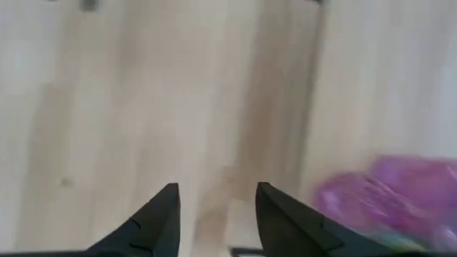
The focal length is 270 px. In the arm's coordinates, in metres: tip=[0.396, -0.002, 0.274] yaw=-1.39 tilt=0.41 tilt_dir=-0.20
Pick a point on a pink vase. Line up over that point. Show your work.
Pink vase: at (391, 202)
Going straight down, the gripper lands at: (164, 168)
Error right in the picture ≈ 0.201 m
Error up in the picture ≈ -0.027 m
Picture right, in the arm's axes = (cos(yaw), sin(yaw)) = (cos(-1.39), sin(-1.39)) = (0.180, -0.984)
Picture up, in the arm's axes = (-sin(yaw), cos(yaw)) = (0.984, 0.180)
Move = error right × picture right + error up × picture up = 0.201 × (0.180, -0.984) + (-0.027) × (0.984, 0.180) = (0.010, -0.203) m
Goal = tip + move = (0.396, -0.002) + (0.010, -0.203) = (0.406, -0.205) m
Length of the move = √(0.010² + (-0.203)²) = 0.203 m
Lined up before moving (within 0.02 m)? 0.203 ≥ 0.02, so no
